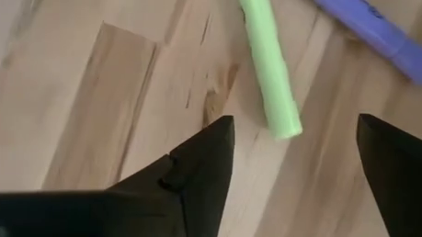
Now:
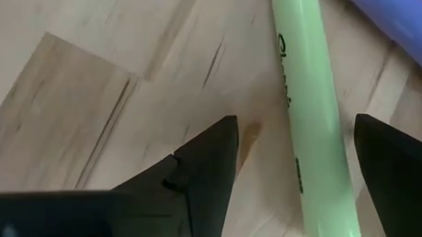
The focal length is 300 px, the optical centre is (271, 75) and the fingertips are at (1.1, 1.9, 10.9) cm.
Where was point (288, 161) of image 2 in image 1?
[256, 87]
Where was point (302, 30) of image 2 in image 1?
[254, 9]
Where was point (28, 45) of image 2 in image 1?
[92, 31]
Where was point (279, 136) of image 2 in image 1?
[250, 71]
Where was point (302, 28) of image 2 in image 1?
[254, 7]
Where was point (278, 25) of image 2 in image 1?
[241, 4]
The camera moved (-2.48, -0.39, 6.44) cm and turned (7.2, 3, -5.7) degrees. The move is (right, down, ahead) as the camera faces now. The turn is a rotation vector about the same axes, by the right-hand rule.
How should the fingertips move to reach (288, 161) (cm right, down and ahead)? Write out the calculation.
In image 1: (256, 87)
Lens distortion: small
Without the rotation = (256, 87) rotated by (-7.2, -3, 5.7) degrees = (237, 123)
Shift in x = 237 − 288 = -51 px
Pixels from centre = 237 − 271 = -34 px
Depth = (focal length × move right − pixels from centre × move ahead) / shift = (300 × (-2.48) − (-34) × 6.44) / (-51) = (-744 − (-218.96)) / (-51) = -525.04 / (-51) = 10.3 cm
Right of the camera = (x − centre x) × depth / focal length = (288 − 271) × 10.3 / 300 = 0.6 cm
Down from the camera = (y − centre y) × depth / focal length = (161 − 75) × 10.3 / 300 = 3.0 cm
From the fingertips = (right, down, depth) − fingertips = (0.6, 3.0, 10.3) − (1.1, 1.9, 10.9) = (-0.5, 1.1, -0.6) cm
Would closing now pinch that exact spot? yes
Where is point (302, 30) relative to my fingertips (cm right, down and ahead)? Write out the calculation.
In image 1: (254, 9)
Lens distortion: small
Without the rotation = (254, 9) rotated by (-7.2, -3, 5.7) degrees = (243, 45)
Shift in x = 243 − 302 = -59 px
Pixels from centre = 243 − 271 = -28 px
Depth = (focal length × move right − pixels from centre × move ahead) / shift = (300 × (-2.48) − (-28) × 6.44) / (-59) = (-744 − (-180.32)) / (-59) = -563.68 / (-59) = 9.6 cm
Right of the camera = (x − centre x) × depth / focal length = (302 − 271) × 9.6 / 300 = 1.0 cm
Down from the camera = (y − centre y) × depth / focal length = (30 − 75) × 9.6 / 300 = -1.4 cm
From the fingertips = (right, down, depth) − fingertips = (1.0, -1.4, 9.6) − (1.1, 1.9, 10.9) = (-0.1, -3.3, -1.3) cm
Would closing now pinch that exact spot? no
